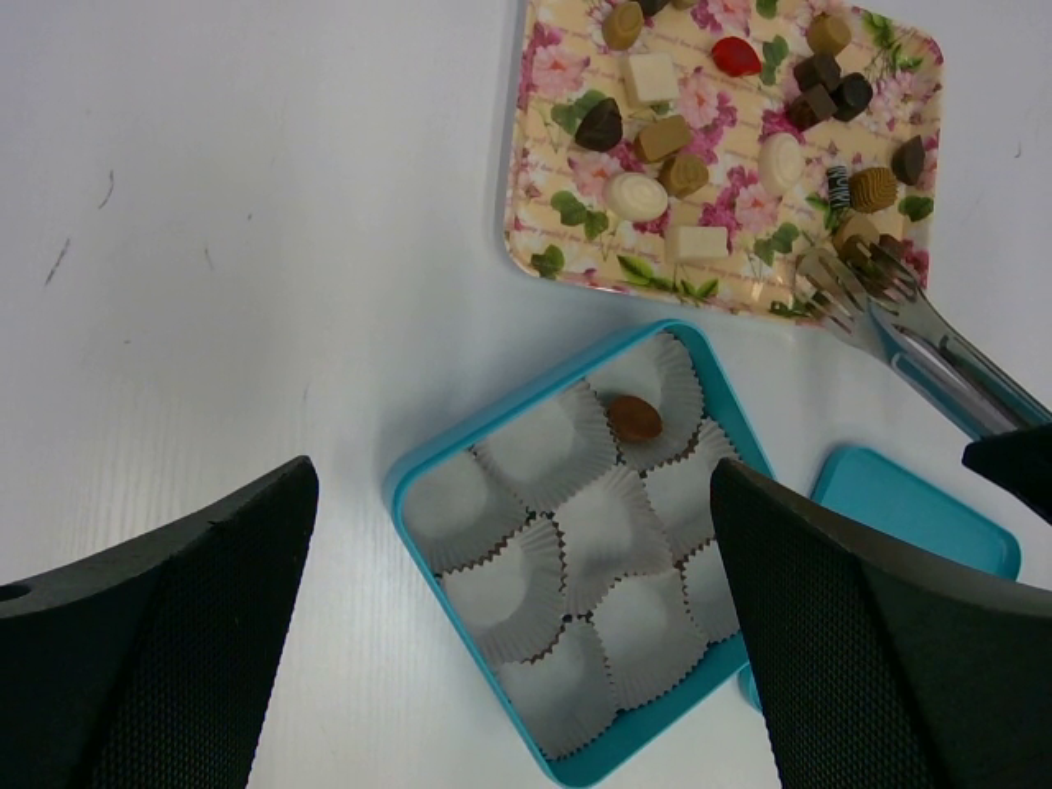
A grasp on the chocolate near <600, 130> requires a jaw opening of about 2.7cm.
